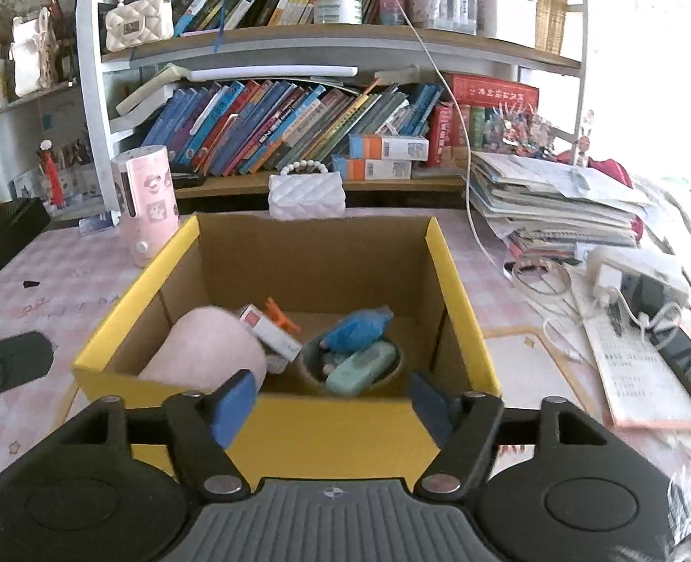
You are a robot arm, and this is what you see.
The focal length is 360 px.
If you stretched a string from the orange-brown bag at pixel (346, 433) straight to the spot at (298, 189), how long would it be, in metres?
not found
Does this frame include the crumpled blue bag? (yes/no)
yes
